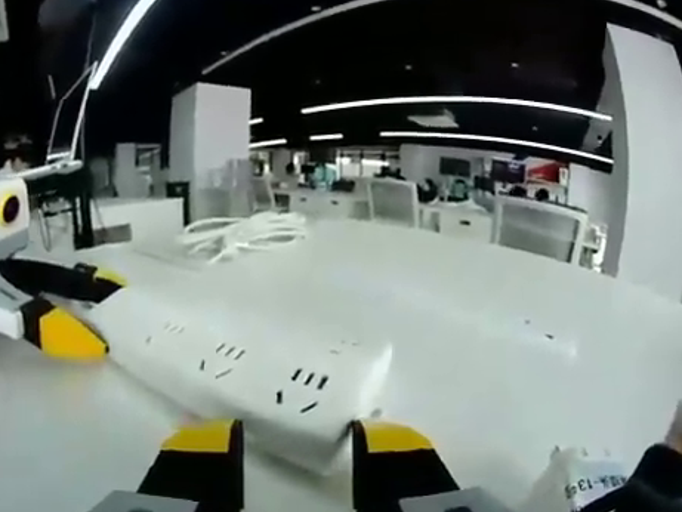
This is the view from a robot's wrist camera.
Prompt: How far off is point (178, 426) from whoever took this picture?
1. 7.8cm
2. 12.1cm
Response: 2

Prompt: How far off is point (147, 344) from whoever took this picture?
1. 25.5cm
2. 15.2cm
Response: 2

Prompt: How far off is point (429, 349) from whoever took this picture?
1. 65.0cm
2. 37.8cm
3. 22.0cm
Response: 3

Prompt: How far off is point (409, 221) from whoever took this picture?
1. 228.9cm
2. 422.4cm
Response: 1

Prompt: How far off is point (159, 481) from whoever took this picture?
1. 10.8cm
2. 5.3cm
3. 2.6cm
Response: 2

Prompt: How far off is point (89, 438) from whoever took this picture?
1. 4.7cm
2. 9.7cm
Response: 2

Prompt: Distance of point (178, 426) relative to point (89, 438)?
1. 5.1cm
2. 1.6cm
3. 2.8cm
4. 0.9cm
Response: 1

